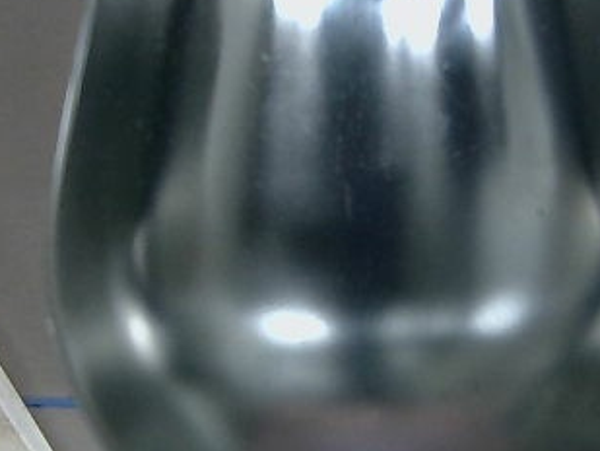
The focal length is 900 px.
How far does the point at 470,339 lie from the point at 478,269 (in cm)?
1.0

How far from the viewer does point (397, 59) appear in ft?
0.442

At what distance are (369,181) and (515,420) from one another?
0.040 metres

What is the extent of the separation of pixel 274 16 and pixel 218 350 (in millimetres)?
51

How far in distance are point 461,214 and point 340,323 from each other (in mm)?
24

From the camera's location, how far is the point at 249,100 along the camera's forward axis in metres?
0.134

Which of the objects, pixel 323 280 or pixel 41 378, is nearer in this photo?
pixel 323 280

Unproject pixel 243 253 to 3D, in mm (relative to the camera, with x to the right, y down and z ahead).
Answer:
(-8, 4, 131)

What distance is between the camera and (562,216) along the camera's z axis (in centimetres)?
13.1

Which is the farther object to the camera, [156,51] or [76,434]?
[76,434]

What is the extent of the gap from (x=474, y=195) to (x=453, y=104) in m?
0.014

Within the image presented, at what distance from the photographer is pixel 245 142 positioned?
0.133m

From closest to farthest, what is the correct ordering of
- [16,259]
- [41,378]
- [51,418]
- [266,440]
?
[266,440] → [16,259] → [41,378] → [51,418]

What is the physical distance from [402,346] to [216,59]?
5.1 cm

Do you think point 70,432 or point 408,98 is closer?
point 408,98

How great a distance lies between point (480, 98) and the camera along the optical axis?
134mm

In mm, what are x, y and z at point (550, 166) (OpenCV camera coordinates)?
(37, -9, 132)

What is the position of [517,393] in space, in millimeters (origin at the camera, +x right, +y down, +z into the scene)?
(31, 24, 129)

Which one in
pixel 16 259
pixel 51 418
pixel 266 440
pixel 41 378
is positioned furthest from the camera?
pixel 51 418

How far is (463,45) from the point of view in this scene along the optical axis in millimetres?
136

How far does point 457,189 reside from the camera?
13.1 centimetres

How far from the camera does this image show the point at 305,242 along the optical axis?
13.0 centimetres

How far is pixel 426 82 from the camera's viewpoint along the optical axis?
5.28 inches
